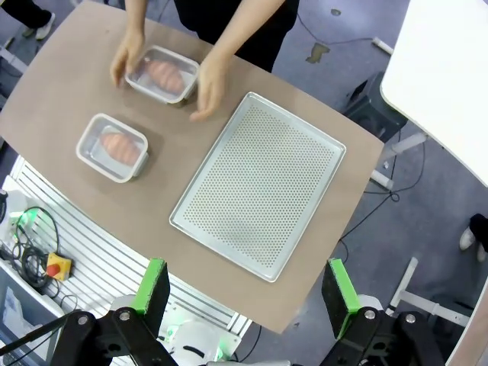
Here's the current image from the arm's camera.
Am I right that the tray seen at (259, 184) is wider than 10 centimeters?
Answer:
Yes.
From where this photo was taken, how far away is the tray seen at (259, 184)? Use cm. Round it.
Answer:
Somewhere near 69 centimeters.
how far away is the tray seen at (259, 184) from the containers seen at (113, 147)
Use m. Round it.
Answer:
roughly 0.39 meters
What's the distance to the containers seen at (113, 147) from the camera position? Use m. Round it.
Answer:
Estimated at 0.65 meters.
